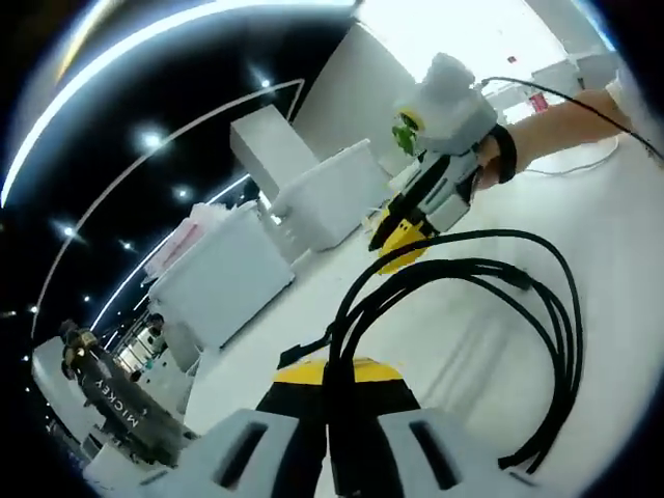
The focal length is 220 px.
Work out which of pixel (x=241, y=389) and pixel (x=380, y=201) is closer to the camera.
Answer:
pixel (x=241, y=389)
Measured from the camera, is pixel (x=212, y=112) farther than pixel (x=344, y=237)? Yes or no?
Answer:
yes
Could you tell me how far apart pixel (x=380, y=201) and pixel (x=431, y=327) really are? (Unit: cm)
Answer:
65.1cm
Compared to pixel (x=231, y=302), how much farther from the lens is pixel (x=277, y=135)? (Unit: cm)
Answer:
217.4cm
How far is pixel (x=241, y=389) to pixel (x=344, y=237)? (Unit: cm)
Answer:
53.6cm
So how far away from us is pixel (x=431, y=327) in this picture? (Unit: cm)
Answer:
18.6cm
